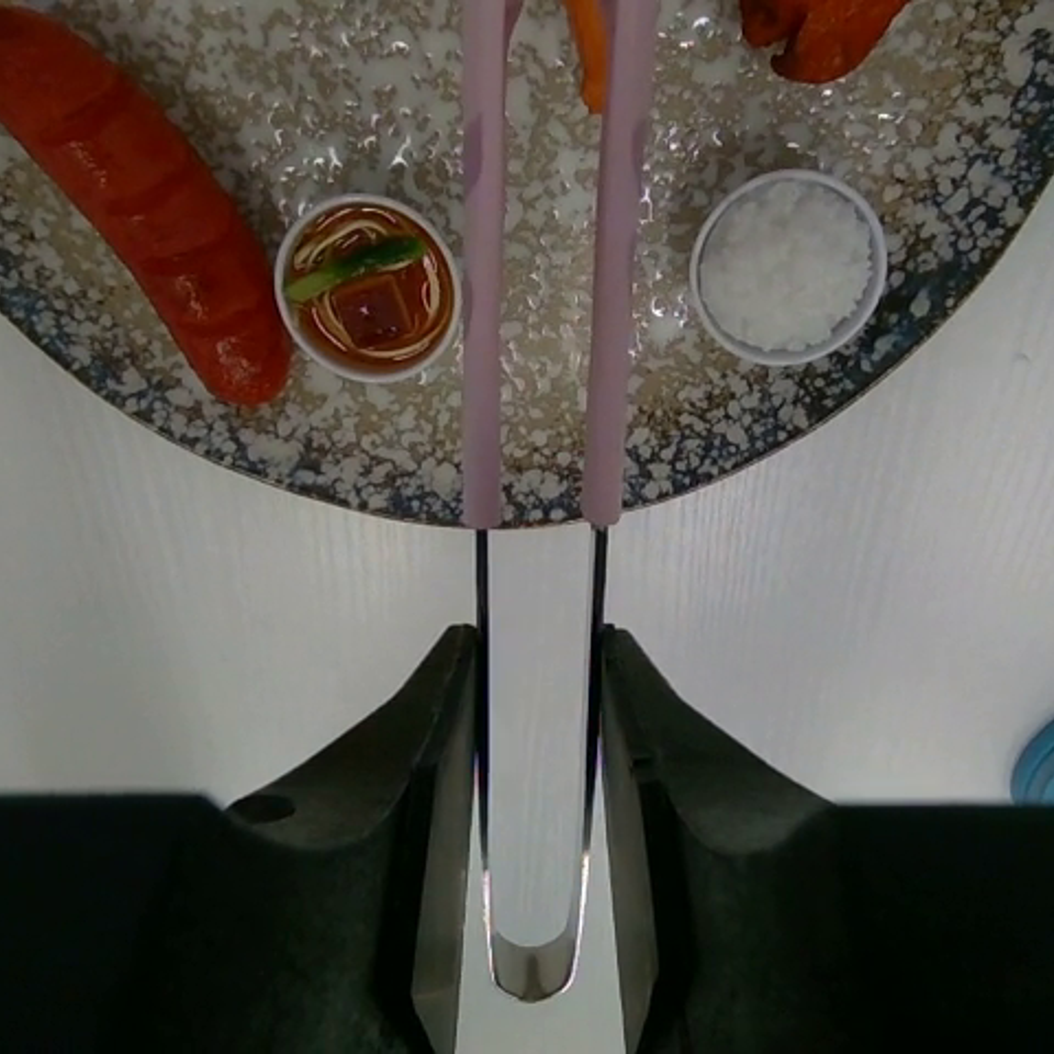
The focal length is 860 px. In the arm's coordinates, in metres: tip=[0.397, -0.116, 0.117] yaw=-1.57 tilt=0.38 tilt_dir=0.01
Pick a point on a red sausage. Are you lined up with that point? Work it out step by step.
Red sausage: pixel (66, 104)
Spot straight below the gripper: (550, 446)
Offset right in the image ~ -0.101 m
Offset up in the image ~ 0.082 m
Image right, in the arm's axes = (cos(yaw), sin(yaw)) = (cos(-1.57), sin(-1.57)) = (0.001, -1.000)
Image up, in the arm's axes = (-sin(yaw), cos(yaw)) = (1.000, 0.001)
Move = offset right * image right + offset up * image up = -0.101 * (0.001, -1.000) + 0.082 * (1.000, 0.001) = (0.082, 0.101) m
Target = tip + move = (0.397, -0.116) + (0.082, 0.101) = (0.479, -0.015) m
Length of the move = sqrt(0.082**2 + 0.101**2) = 0.130 m
Lined up (within 0.02 m)? 0.130 >= 0.02, so no
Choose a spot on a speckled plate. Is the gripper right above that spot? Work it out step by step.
Speckled plate: pixel (312, 99)
Spot straight below the gripper: (550, 446)
Offset right in the image ~ -0.056 m
Offset up in the image ~ 0.083 m
Image right, in the arm's axes = (cos(yaw), sin(yaw)) = (cos(-1.57), sin(-1.57)) = (0.001, -1.000)
Image up, in the arm's axes = (-sin(yaw), cos(yaw)) = (1.000, 0.001)
Move = offset right * image right + offset up * image up = -0.056 * (0.001, -1.000) + 0.083 * (1.000, 0.001) = (0.083, 0.056) m
Target = tip + move = (0.397, -0.116) + (0.083, 0.056) = (0.480, -0.060) m
Length of the move = sqrt(0.083**2 + 0.056**2) = 0.100 m
Lined up (within 0.02 m)? 0.100 >= 0.02, so no
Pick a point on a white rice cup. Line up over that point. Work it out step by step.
White rice cup: pixel (769, 356)
Spot straight below the gripper: (550, 446)
Offset right in the image ~ 0.050 m
Offset up in the image ~ 0.032 m
Image right, in the arm's axes = (cos(yaw), sin(yaw)) = (cos(-1.57), sin(-1.57)) = (0.001, -1.000)
Image up, in the arm's axes = (-sin(yaw), cos(yaw)) = (1.000, 0.001)
Move = offset right * image right + offset up * image up = 0.050 * (0.001, -1.000) + 0.032 * (1.000, 0.001) = (0.032, -0.050) m
Target = tip + move = (0.397, -0.116) + (0.032, -0.050) = (0.429, -0.166) m
Length of the move = sqrt(0.032**2 + (-0.050)**2) = 0.059 m
Already lined up (within 0.02 m)? 0.059 >= 0.02, so no
